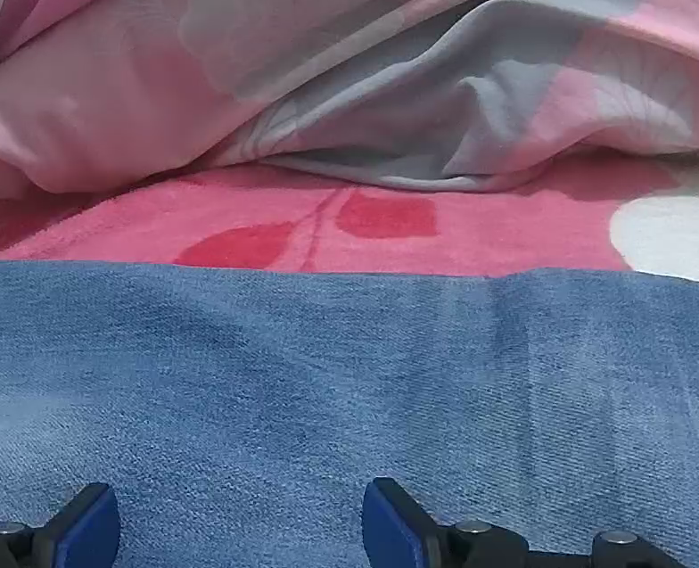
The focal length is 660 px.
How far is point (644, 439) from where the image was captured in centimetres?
14.9

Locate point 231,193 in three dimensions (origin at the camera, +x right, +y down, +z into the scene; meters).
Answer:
(-0.057, -0.045, 0.322)

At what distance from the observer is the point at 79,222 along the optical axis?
0.300m

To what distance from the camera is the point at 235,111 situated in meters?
0.315

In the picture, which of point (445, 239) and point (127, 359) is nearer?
point (127, 359)

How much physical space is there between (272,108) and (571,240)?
0.154m

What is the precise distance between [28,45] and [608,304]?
0.273 metres

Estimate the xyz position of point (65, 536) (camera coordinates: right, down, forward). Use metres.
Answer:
(-0.041, 0.037, 0.088)

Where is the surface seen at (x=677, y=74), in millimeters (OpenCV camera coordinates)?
(148, -94, 264)

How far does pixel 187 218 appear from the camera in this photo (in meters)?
0.304

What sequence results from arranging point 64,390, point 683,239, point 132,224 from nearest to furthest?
point 64,390 → point 683,239 → point 132,224

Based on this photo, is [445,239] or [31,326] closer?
[31,326]

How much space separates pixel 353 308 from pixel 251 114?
0.475ft

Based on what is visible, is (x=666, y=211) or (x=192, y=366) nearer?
(x=192, y=366)

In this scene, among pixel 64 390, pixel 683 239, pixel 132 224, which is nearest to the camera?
pixel 64 390

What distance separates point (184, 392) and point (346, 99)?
6.69 inches

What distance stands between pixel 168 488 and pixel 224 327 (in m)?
0.063

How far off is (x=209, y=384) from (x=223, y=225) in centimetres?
12.2

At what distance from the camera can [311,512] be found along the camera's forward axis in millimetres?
150

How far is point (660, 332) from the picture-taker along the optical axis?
0.177m

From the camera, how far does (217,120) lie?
1.038 feet

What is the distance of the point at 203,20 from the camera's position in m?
0.287

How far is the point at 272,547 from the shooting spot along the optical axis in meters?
0.141
